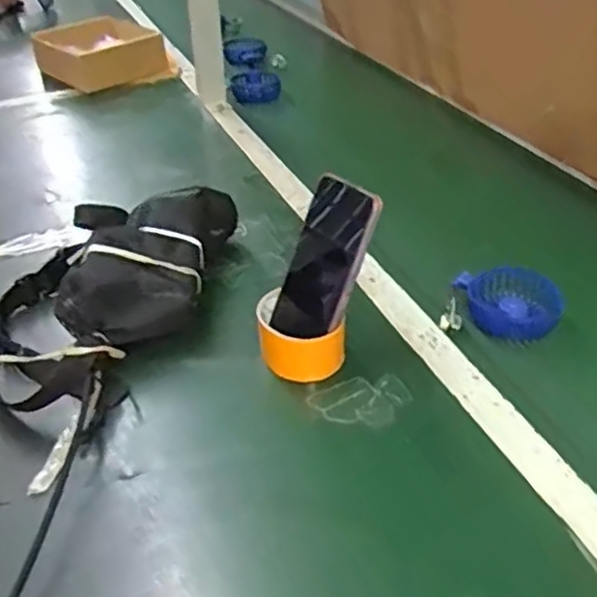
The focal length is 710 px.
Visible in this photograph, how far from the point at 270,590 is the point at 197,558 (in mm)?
55

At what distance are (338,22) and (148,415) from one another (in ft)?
3.846

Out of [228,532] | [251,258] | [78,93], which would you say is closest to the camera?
[228,532]

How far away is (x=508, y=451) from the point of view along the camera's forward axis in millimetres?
539

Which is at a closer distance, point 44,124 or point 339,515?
point 339,515

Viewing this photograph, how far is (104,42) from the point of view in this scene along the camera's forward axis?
4.218ft

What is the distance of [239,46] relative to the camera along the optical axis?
1.351 m

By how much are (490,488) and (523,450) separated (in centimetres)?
4.1

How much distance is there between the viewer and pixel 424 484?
0.544 metres

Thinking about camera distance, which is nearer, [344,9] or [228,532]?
[228,532]

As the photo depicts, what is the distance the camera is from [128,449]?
0.570 m

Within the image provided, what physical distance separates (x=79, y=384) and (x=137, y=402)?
5.2 cm

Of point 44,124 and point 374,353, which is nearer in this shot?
point 374,353

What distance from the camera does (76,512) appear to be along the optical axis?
1.704ft

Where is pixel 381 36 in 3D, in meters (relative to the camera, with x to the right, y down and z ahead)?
(0.177, -0.563, 1.484)

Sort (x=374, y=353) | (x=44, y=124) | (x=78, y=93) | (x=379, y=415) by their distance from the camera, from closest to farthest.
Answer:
1. (x=379, y=415)
2. (x=374, y=353)
3. (x=44, y=124)
4. (x=78, y=93)

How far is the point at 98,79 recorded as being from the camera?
1.261 metres

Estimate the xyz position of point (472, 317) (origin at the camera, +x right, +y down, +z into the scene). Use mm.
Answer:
(169, 18, 680)

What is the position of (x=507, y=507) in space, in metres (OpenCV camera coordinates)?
(0.151, 0.150, 0.513)

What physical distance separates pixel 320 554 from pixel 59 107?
0.947 meters

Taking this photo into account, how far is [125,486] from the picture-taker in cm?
53.9

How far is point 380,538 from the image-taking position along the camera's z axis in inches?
20.67

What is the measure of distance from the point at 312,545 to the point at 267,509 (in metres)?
0.045
